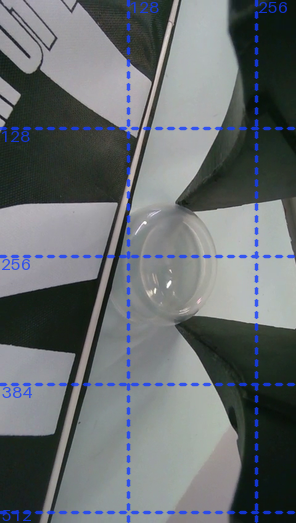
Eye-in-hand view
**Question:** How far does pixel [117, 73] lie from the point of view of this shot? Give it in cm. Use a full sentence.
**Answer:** The range from the camera to pixel [117, 73] is 10.4 centimetres.

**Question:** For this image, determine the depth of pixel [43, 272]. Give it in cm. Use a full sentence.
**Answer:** The distance from the camera to pixel [43, 272] is 9.0 centimetres.

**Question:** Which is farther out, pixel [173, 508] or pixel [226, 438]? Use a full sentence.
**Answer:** Of pixel [173, 508] and pixel [226, 438], the one with the larger depth is pixel [226, 438].

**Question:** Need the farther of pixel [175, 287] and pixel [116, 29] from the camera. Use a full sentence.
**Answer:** Seen from the camera, of pixel [175, 287] and pixel [116, 29] the further one is pixel [175, 287].

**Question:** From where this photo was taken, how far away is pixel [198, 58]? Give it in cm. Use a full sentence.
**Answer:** From where the picture was taken, pixel [198, 58] is about 16.0 centimetres away.

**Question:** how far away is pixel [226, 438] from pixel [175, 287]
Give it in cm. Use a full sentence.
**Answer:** Between pixel [175, 287] and pixel [226, 438], the distance is 12.0 centimetres.

